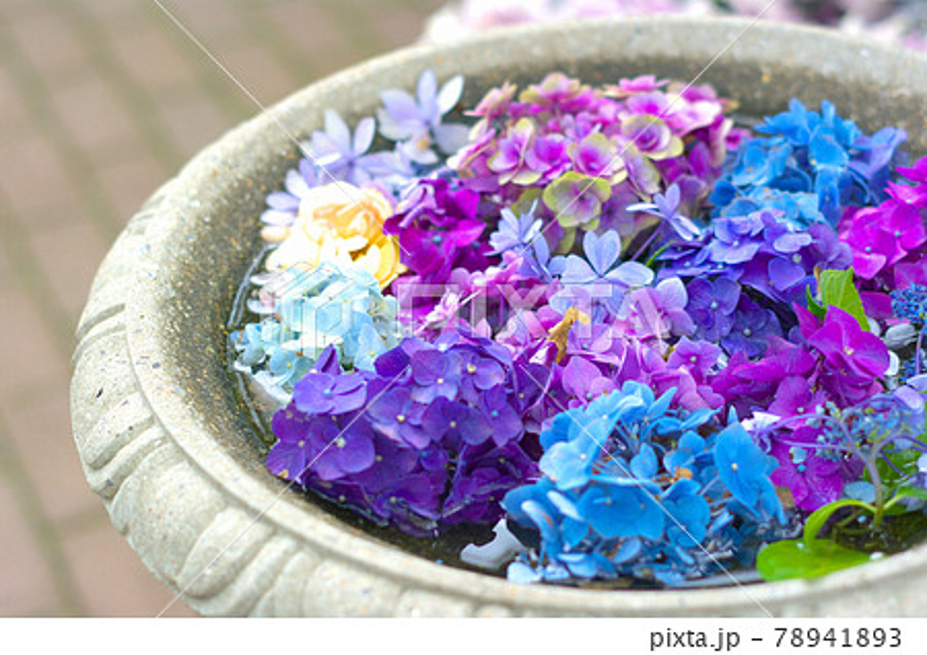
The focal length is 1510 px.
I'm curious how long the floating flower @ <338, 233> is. Approx. 6.8 cm
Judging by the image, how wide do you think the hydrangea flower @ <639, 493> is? Approx. 11.5 cm
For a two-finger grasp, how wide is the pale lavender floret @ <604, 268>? Approx. 4.2 cm
